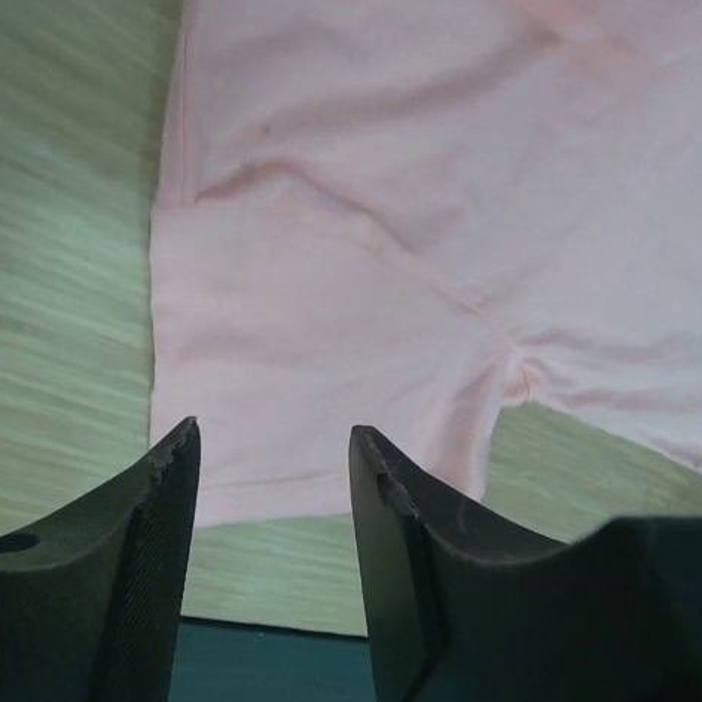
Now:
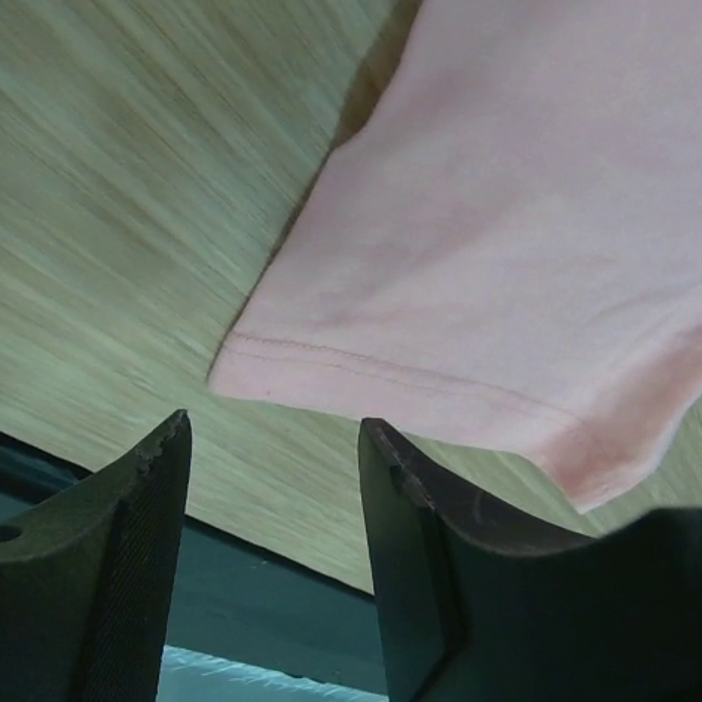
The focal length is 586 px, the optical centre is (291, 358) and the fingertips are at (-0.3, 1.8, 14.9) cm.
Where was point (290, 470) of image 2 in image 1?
[239, 565]
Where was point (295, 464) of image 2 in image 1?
[239, 560]
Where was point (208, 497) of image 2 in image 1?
[191, 599]
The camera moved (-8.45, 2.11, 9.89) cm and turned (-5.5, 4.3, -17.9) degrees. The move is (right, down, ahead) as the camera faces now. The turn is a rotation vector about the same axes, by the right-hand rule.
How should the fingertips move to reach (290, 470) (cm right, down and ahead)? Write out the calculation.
In image 1: (239, 565)
Lens distortion: small
Corrected for the turn = (239, 565) rotated by (5.5, -4.3, 17.9) degrees = (145, 475)
Shift in x = 145 − 290 = -145 px
Pixels from centre = 145 − 291 = -146 px
Depth = (focal length × move right − pixels from centre × move ahead) ÷ shift = (586 × (-8.45) − (-146) × 9.89) ÷ (-145) = (-4951.7 − (-1443.94)) ÷ (-145) = -3507.76 ÷ (-145) = 24.2 cm
Right of the camera = (x − centre x) × depth ÷ focal length = (290 − 291) × 24.2 ÷ 586 = 0.0 cm
Down from the camera = (y − centre y) × depth ÷ focal length = (470 − 358) × 24.2 ÷ 586 = 4.6 cm
From the fingertips = (right, down, depth) − fingertips = (0.0, 4.6, 24.2) − (-0.3, 1.8, 14.9) = (0.3, 2.8, 9.3) cm
Would the fingertips close on that exact spot? no
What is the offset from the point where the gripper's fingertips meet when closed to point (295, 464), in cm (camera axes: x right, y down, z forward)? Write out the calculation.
In image 1: (239, 560)
Lens distortion: small
Corrected for the turn = (239, 560) rotated by (5.5, -4.3, 17.9) degrees = (146, 470)
Shift in x = 146 − 295 = -149 px
Pixels from centre = 146 − 291 = -145 px
Depth = (focal length × move right − pixels from centre × move ahead) ÷ shift = (586 × (-8.45) − (-145) × 9.89) ÷ (-149) = (-4951.7 − (-1434.05)) ÷ (-149) = -3517.65 ÷ (-149) = 23.6 cm
Right of the camera = (x − centre x) × depth ÷ focal length = (295 − 291) × 23.6 ÷ 586 = 0.2 cm
Down from the camera = (y − centre y) × depth ÷ focal length = (464 − 358) × 23.6 ÷ 586 = 4.3 cm
From the fingertips = (right, down, depth) − fingertips = (0.2, 4.3, 23.6) − (-0.3, 1.8, 14.9) = (0.5, 2.5, 8.7) cm
Would the fingertips close on that exact spot? no
